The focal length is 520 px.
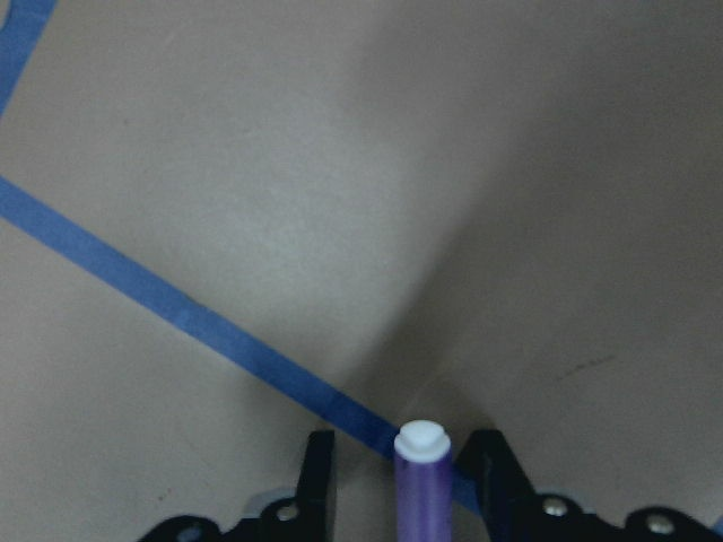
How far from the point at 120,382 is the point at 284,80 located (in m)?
0.098

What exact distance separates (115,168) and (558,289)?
12.4cm

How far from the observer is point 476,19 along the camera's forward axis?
12.9 cm

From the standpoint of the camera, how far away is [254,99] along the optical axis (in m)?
0.135

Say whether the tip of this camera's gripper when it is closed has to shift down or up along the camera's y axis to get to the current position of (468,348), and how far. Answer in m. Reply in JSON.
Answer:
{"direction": "up", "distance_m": 0.036}

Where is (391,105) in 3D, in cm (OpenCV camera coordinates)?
(0.7, -4.3, 13.4)

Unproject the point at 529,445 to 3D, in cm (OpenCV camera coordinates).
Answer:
(4.9, 5.1, 15.5)

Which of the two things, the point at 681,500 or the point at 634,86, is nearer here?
the point at 634,86

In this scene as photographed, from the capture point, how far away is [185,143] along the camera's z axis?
0.138 meters

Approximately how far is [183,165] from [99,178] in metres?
0.023

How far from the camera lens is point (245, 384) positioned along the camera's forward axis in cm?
15.3

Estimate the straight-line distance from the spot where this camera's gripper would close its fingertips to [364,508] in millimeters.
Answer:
20

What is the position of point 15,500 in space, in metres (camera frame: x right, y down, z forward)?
(-0.110, 0.072, 0.164)

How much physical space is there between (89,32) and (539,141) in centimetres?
11.8

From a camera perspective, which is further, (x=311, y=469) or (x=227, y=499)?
(x=227, y=499)

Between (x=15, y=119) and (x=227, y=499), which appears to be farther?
(x=227, y=499)

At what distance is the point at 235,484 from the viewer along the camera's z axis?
0.161m

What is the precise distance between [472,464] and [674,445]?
0.198 ft

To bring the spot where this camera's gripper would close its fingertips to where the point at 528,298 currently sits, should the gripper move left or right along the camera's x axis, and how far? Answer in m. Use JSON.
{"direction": "right", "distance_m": 0.033}

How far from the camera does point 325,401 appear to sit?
15.4 centimetres

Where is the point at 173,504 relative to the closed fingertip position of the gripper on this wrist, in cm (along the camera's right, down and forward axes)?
(-7.2, 1.5, 0.3)

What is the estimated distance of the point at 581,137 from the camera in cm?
13.5

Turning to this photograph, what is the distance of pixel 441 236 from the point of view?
142 millimetres

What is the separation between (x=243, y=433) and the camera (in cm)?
15.7

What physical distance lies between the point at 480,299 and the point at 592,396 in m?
0.044
